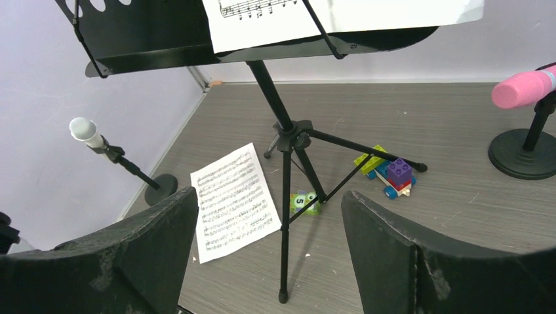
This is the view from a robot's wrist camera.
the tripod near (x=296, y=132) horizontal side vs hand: right
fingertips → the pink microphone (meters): 0.400
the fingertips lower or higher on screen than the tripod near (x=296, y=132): lower
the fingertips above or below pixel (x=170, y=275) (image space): above
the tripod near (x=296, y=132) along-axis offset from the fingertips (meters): 0.233
